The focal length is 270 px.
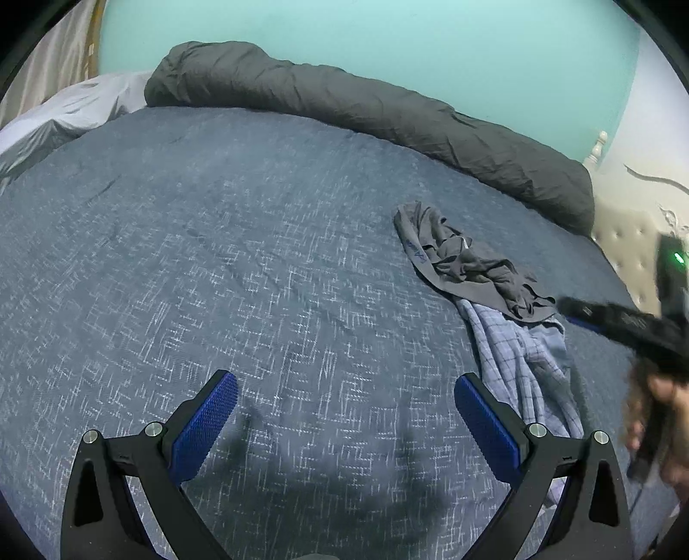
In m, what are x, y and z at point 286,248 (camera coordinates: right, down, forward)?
(-0.061, -0.047, 0.265)

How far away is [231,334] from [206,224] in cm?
14.5

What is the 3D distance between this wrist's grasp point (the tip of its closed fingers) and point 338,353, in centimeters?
7.3

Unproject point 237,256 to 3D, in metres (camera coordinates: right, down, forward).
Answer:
(-0.103, -0.036, 0.237)

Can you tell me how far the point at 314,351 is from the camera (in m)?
0.197

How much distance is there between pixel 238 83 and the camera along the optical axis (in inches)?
21.72

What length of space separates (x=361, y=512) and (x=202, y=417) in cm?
12.4

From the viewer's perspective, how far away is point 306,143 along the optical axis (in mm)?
514

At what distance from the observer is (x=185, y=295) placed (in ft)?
0.625

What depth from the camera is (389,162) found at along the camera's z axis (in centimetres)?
57.0

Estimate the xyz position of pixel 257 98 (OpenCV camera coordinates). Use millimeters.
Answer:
(-259, -571, 593)

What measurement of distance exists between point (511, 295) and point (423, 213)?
17.0cm

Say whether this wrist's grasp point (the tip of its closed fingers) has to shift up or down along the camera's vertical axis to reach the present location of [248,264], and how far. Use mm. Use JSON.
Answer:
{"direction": "up", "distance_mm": 62}

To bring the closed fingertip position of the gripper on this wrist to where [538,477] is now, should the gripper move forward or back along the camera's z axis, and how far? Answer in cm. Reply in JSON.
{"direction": "back", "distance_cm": 8.9}

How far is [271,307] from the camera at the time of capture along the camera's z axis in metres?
0.210

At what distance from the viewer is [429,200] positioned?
0.489 metres

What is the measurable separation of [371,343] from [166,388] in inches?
6.37

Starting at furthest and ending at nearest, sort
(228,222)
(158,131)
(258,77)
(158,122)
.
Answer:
(258,77)
(158,122)
(158,131)
(228,222)

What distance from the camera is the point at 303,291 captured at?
0.232 m

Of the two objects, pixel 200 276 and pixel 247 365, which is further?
pixel 200 276

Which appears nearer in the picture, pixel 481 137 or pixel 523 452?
pixel 523 452

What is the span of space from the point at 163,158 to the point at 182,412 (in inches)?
18.35

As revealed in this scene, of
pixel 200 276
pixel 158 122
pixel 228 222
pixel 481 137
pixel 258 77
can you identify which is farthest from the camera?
pixel 481 137

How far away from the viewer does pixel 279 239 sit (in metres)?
0.272

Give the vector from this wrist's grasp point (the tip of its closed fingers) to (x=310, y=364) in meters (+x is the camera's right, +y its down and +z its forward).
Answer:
(-0.025, 0.016, 0.059)

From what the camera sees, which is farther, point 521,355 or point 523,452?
point 521,355

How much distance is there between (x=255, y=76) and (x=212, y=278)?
2.394ft
